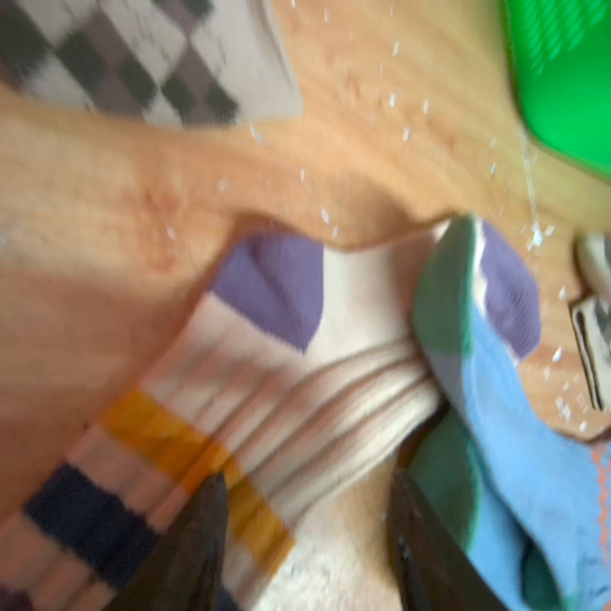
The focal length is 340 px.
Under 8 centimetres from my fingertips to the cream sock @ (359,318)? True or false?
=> True
